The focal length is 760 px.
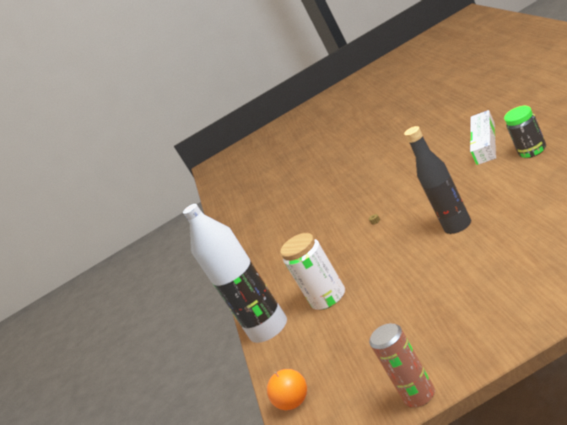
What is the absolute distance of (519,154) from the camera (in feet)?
5.326

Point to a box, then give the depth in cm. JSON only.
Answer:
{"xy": [483, 137], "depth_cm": 171.3}

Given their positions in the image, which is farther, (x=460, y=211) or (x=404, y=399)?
(x=460, y=211)

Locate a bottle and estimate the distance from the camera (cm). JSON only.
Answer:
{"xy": [438, 185], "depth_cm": 146.2}

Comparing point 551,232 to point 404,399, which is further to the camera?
point 551,232

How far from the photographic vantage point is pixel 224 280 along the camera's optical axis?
1.469 m

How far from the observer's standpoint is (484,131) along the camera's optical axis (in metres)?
1.737

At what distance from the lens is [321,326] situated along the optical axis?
4.830 ft

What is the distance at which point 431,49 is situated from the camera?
100.13 inches

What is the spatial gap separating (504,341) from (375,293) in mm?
346

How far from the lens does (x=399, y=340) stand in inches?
43.37

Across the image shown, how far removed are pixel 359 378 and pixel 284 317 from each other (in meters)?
0.306

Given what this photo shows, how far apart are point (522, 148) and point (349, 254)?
435 millimetres

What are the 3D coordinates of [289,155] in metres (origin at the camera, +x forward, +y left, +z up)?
(2.363, -0.020, 0.178)

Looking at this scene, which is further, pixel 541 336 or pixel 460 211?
pixel 460 211

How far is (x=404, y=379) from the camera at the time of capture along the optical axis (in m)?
1.124

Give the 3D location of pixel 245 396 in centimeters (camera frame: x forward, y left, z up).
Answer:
(266.7, 13.2, -65.0)

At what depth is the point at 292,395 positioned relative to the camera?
1.270 meters

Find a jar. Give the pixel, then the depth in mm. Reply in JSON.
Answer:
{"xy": [312, 271], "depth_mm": 1473}

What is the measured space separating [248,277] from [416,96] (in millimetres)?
1014
